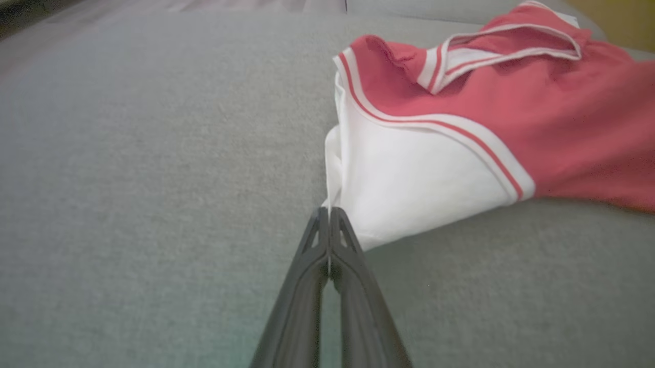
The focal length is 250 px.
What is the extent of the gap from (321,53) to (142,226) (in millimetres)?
205

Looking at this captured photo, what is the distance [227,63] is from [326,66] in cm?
8.9

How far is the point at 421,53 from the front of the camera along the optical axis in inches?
6.94

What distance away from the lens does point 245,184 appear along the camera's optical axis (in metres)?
0.146

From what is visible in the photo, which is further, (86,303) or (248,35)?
(248,35)

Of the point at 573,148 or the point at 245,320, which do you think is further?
the point at 573,148

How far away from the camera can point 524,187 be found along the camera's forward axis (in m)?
0.134

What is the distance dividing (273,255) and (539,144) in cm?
16.1

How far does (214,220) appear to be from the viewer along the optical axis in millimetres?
134

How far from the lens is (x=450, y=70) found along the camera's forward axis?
0.178 metres

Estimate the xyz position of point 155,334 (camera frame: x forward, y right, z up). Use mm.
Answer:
(108, -77, -62)

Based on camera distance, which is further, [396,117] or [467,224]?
[396,117]

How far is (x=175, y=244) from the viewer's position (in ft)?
0.416

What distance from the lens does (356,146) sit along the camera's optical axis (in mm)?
152

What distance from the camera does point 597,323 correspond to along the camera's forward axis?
0.114 m

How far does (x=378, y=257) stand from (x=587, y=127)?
0.145 metres

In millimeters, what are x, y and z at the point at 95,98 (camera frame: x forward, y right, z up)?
(192, -187, 79)
